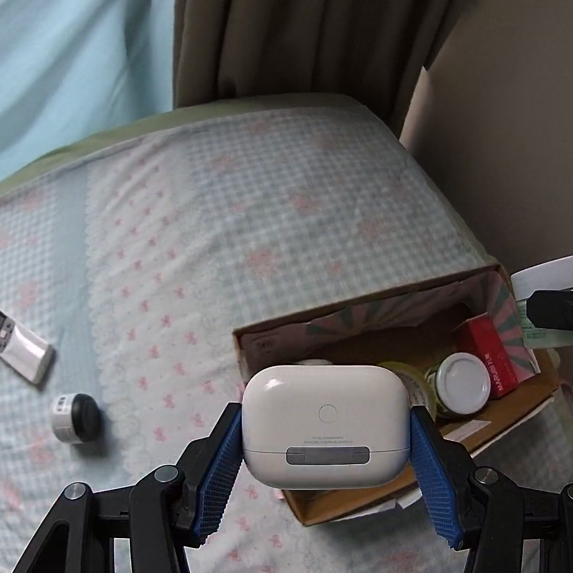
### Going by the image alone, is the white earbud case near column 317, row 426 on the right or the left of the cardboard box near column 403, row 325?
left

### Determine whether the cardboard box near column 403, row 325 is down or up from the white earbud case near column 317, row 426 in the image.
up

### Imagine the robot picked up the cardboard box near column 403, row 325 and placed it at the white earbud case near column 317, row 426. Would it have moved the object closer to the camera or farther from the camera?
closer

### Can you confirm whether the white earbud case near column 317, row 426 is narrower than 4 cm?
no

